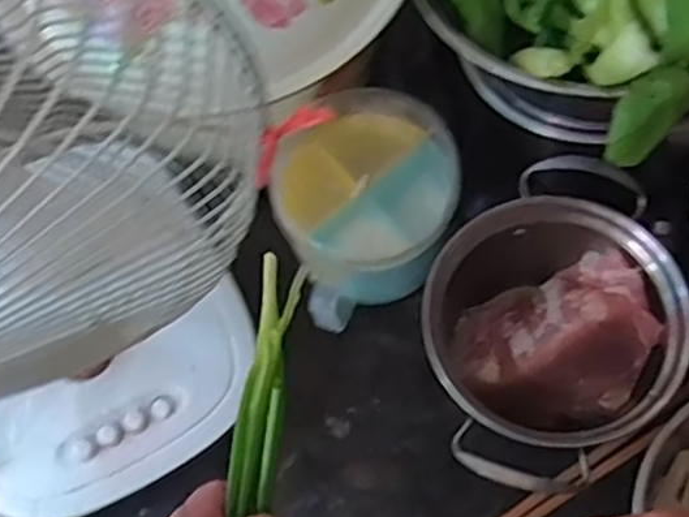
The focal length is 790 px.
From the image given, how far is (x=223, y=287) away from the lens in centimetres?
53.3

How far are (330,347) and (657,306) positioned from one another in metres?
0.220

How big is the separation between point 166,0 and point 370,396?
0.286 meters

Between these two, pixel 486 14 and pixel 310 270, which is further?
pixel 310 270

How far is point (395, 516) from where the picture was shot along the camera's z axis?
52.0cm

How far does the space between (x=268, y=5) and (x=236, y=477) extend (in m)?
0.278

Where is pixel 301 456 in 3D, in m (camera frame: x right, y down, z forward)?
(-0.029, 0.136, 0.536)

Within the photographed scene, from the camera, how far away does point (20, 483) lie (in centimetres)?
50.5

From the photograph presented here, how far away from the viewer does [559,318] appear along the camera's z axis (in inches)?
19.56

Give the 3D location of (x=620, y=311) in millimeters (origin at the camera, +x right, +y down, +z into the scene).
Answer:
(171, 33, 478)

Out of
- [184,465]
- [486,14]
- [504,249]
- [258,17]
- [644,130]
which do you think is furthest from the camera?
[504,249]

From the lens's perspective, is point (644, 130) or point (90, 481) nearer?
point (644, 130)

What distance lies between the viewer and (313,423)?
542 millimetres

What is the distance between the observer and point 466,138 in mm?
660

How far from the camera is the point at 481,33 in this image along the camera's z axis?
44.4cm

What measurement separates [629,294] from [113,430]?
1.104 feet

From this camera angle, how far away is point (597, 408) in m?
0.503

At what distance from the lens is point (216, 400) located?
0.517m

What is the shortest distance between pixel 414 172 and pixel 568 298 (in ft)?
0.430

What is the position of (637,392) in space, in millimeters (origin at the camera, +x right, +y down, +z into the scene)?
(189, 87, 496)

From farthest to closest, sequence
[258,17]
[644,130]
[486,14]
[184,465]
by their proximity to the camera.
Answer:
[184,465]
[258,17]
[486,14]
[644,130]

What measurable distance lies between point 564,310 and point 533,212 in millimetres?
66

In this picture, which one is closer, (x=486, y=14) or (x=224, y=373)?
(x=486, y=14)
